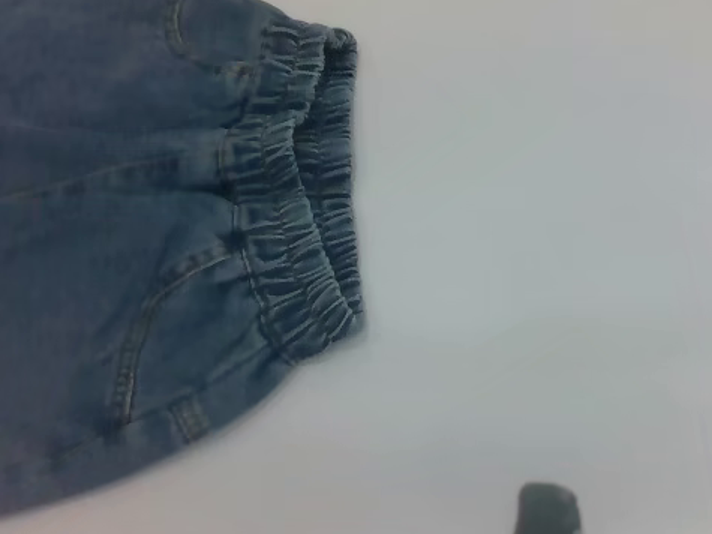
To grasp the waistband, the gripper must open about 67 millimeters.
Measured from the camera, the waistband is 501 millimeters away.
